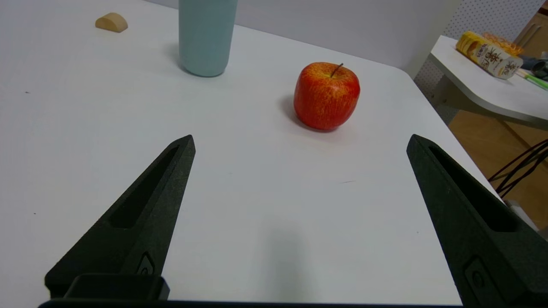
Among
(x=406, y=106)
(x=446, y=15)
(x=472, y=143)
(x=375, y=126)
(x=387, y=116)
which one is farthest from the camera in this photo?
(x=472, y=143)

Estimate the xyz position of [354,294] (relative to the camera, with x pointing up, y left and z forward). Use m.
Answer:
(-0.100, -0.057, 0.200)

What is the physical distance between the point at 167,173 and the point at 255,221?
14.5 centimetres

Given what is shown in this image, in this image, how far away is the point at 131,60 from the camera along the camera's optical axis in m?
0.373

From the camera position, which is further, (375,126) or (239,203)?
(375,126)

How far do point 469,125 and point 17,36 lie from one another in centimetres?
302.7

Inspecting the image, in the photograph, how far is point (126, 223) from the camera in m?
0.078

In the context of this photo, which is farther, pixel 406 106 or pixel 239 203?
pixel 406 106

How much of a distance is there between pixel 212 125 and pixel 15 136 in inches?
6.64

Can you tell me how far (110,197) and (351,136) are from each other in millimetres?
277

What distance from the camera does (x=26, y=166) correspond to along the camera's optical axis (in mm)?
214

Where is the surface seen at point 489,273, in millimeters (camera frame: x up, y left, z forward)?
(-30, -53, 69)

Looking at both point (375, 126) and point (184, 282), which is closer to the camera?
point (184, 282)

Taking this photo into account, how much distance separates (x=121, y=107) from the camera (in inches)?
11.64

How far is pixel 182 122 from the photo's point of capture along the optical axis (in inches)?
11.84

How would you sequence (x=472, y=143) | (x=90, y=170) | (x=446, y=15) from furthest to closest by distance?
(x=472, y=143) > (x=446, y=15) > (x=90, y=170)

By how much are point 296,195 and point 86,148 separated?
0.191 metres

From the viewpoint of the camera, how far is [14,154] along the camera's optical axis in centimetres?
22.0

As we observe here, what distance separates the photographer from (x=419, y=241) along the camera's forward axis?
25.4cm

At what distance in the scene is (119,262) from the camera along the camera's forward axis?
6.3cm

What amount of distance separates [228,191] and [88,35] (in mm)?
344

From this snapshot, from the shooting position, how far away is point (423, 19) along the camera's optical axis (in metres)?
0.552

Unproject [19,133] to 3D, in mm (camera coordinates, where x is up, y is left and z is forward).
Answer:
(19, 220, 237)
